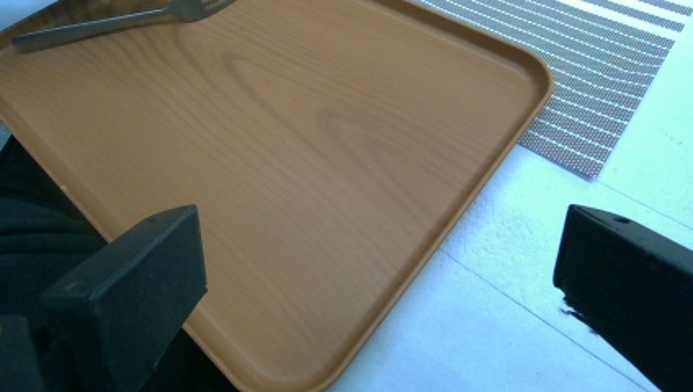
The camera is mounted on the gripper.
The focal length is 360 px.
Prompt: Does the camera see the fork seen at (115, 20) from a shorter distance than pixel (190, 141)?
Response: no

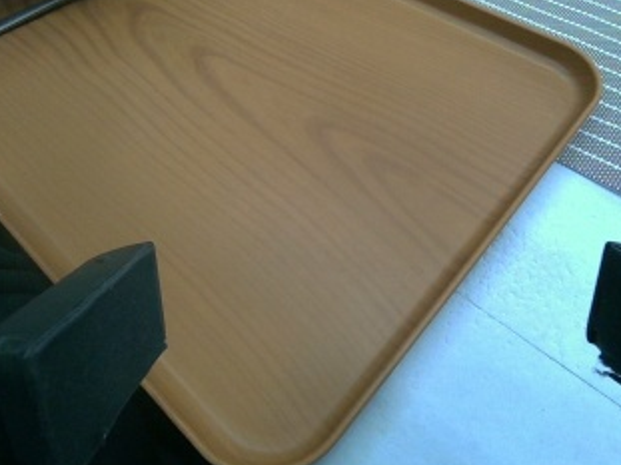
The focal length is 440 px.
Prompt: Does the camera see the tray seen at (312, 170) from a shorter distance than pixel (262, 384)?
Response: no

